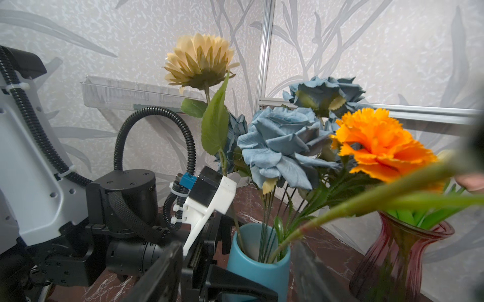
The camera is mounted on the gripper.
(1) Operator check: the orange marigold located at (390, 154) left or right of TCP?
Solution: Pretty sure it's right.
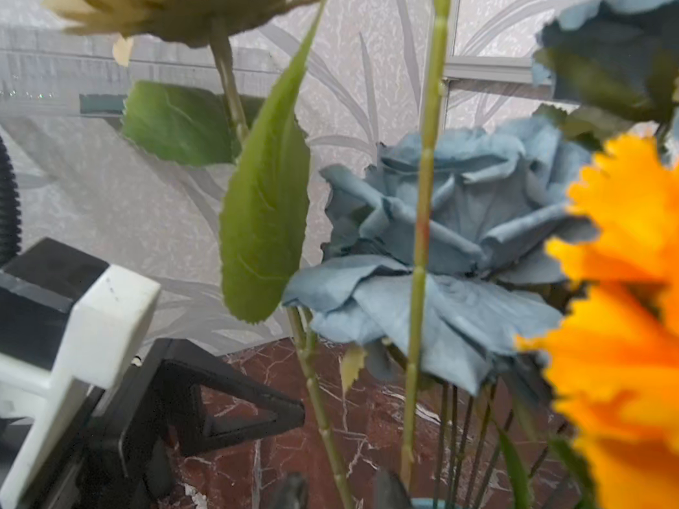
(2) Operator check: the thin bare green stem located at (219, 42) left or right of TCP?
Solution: Pretty sure it's left.
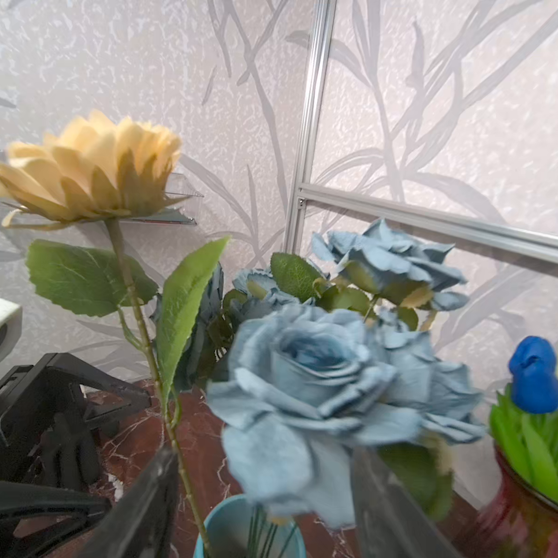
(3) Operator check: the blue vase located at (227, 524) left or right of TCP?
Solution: Pretty sure it's left.
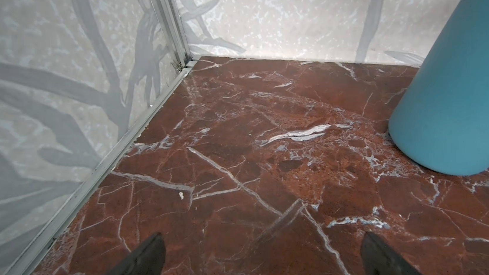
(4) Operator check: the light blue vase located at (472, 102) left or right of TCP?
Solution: Pretty sure it's right.
